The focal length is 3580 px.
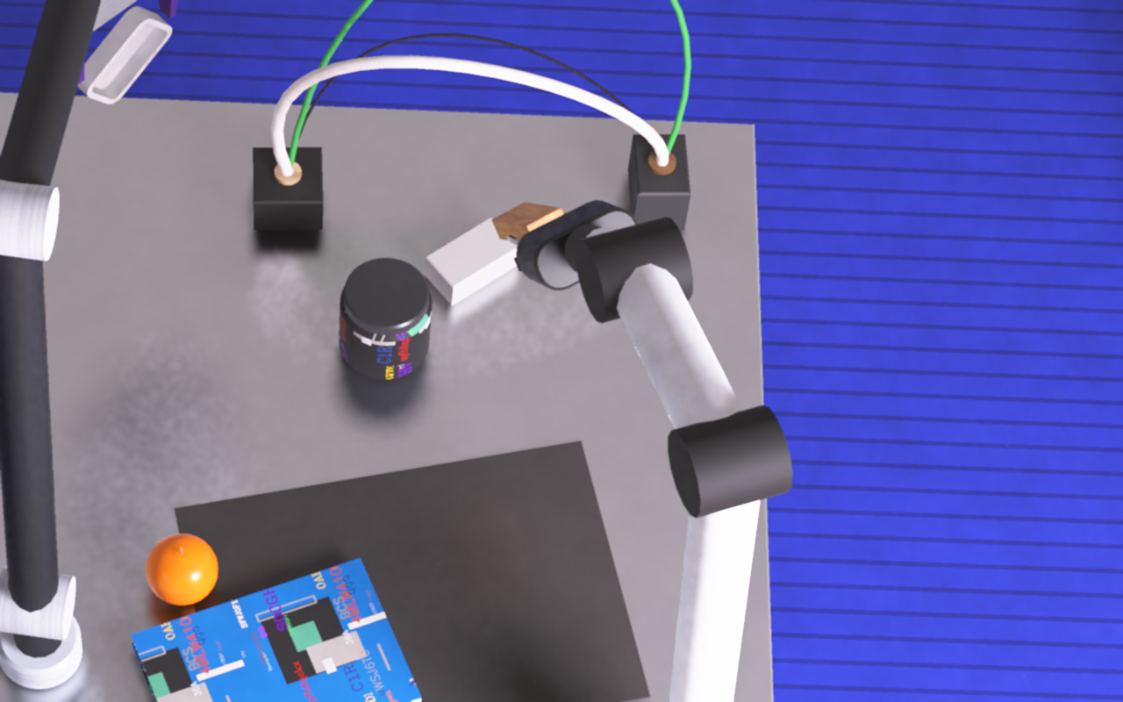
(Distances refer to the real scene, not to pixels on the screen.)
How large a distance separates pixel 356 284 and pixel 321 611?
1.069 feet

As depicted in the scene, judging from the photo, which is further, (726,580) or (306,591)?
(306,591)

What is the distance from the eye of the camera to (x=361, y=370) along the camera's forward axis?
349.0cm

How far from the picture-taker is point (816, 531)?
174.59 inches

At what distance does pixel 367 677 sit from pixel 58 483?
1.199 feet

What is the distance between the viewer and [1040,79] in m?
4.829

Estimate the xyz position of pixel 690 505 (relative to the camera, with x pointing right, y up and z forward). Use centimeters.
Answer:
(10.1, -12.2, 281.0)

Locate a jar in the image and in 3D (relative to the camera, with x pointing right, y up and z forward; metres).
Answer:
[385,318], at (-0.169, 0.031, 3.427)

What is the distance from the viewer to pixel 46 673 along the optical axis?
3273 millimetres

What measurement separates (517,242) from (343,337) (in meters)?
0.349

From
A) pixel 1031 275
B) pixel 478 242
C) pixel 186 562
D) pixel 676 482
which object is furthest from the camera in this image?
pixel 1031 275

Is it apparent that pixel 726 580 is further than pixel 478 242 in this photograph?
No

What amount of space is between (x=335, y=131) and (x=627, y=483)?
1.637 feet

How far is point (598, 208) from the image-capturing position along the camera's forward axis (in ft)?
10.137

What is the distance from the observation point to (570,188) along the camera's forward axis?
3.637 m

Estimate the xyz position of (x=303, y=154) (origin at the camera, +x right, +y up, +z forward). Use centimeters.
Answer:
(-25.8, 19.7, 357.5)

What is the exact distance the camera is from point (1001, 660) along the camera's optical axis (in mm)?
4358

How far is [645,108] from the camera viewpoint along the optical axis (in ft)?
15.609
